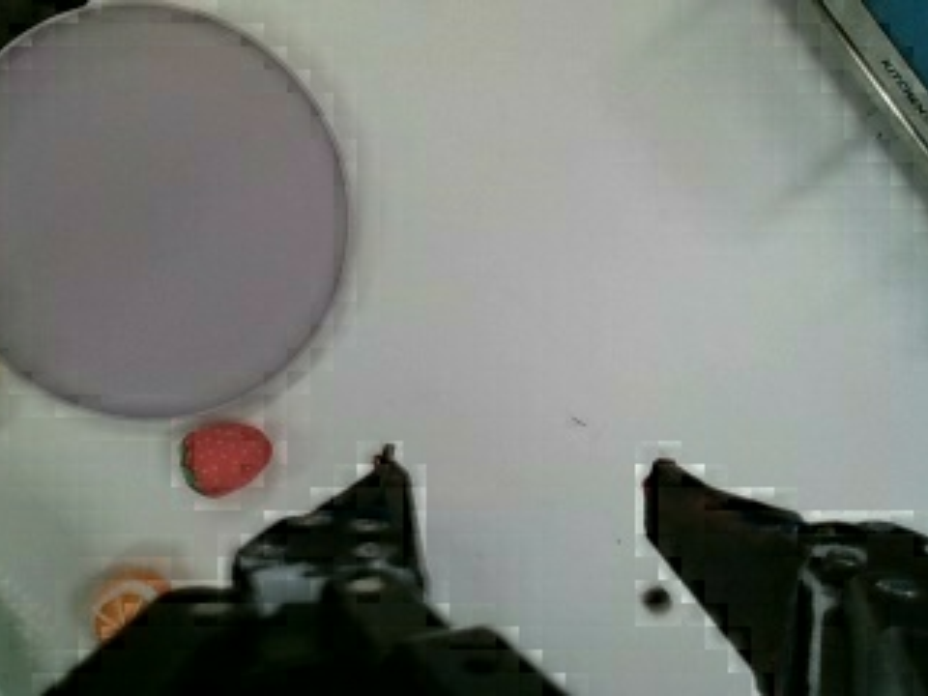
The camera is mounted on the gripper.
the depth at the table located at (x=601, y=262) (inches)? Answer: Around 20.1 in
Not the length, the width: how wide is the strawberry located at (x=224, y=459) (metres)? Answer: Around 0.050 m
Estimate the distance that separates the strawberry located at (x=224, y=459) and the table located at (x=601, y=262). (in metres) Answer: Around 0.240 m
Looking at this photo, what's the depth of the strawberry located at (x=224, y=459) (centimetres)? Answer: Around 48.8 cm
